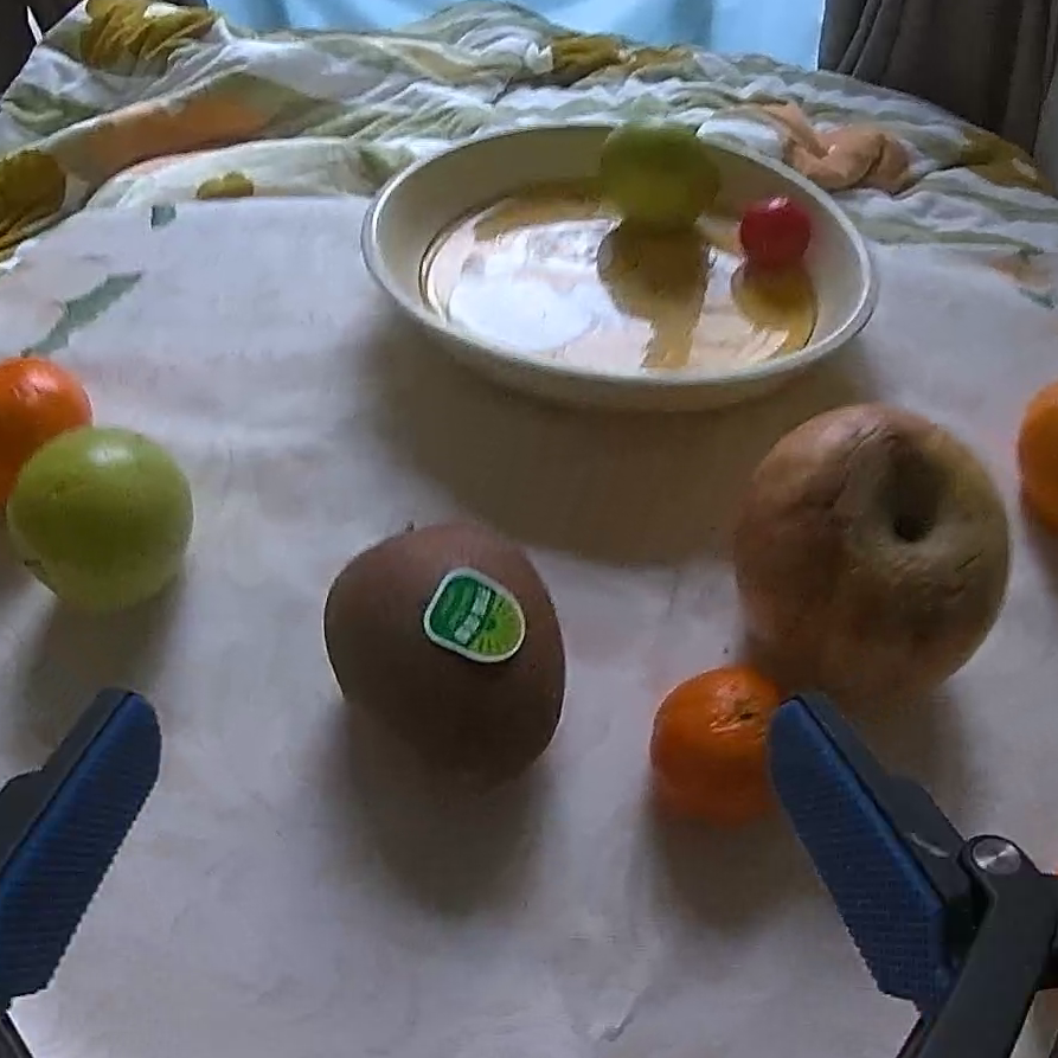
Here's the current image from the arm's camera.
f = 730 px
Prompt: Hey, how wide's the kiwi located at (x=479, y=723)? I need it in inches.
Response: 2 in

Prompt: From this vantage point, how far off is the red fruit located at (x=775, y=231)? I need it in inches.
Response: 10 in

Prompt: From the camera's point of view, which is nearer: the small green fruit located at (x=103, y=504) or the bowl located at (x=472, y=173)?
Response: The small green fruit

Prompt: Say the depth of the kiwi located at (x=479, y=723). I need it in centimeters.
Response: 14 cm

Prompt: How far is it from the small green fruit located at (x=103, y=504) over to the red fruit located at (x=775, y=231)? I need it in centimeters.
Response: 26 cm

